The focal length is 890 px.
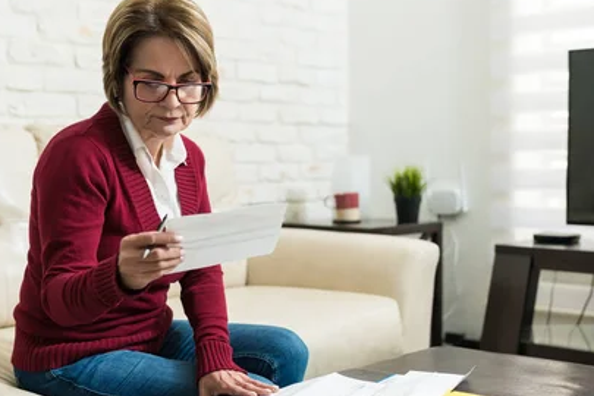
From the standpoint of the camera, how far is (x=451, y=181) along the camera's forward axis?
3322 mm

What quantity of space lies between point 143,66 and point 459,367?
2.49ft

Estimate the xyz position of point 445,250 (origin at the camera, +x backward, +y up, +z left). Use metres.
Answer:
(-3.37, -0.20, -0.56)

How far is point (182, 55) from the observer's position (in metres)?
1.51

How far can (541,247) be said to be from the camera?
8.10 feet

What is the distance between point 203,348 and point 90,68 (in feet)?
4.68

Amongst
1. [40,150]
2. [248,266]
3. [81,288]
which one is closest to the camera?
[81,288]

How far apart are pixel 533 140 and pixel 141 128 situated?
1.85 m

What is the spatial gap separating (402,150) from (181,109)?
6.67ft

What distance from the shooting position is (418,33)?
11.2 feet

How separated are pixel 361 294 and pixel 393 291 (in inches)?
3.6

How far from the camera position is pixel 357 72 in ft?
11.8

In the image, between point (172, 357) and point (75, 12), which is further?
point (75, 12)

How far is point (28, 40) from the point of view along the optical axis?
2537mm

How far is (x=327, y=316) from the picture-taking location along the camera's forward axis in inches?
83.8

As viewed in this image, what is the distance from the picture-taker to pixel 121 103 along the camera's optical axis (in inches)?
61.3

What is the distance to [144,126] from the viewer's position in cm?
154

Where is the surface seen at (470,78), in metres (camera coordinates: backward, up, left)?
(-3.26, 0.44, -0.64)

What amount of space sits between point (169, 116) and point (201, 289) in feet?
1.09

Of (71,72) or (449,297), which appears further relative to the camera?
(449,297)

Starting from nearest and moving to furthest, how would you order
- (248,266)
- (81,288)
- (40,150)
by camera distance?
1. (81,288)
2. (40,150)
3. (248,266)

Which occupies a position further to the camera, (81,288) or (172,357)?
(172,357)

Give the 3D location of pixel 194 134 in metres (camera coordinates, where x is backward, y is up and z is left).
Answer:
(-2.76, 0.20, 0.32)
